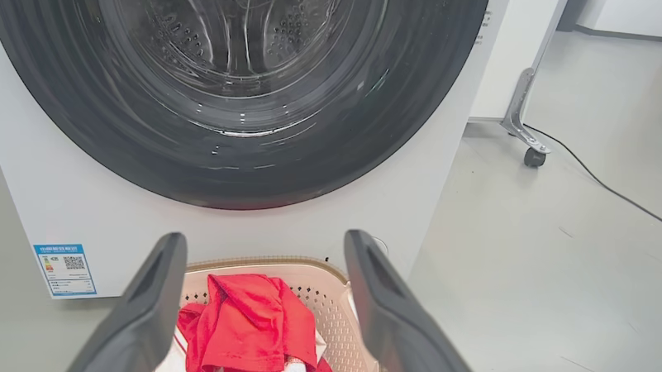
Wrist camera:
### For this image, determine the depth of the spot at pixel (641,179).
approx. 1188 mm

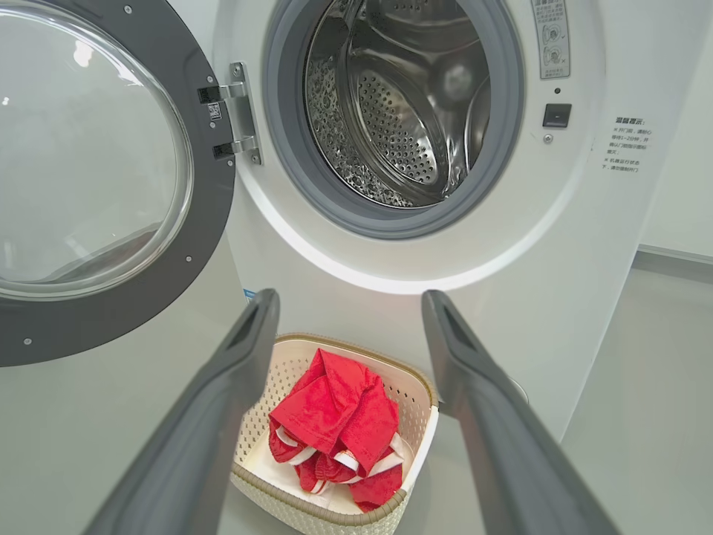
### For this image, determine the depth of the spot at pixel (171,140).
approx. 387 mm

